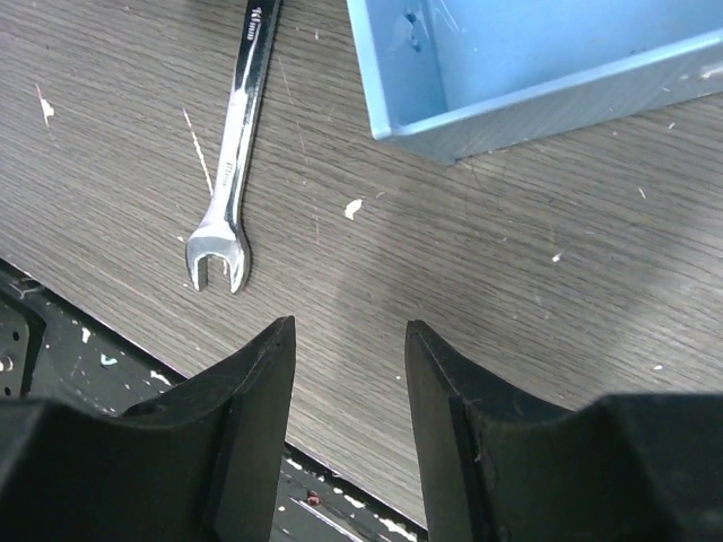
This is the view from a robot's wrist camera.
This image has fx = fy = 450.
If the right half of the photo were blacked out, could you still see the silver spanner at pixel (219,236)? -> yes
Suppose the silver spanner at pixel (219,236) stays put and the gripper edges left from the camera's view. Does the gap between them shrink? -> yes
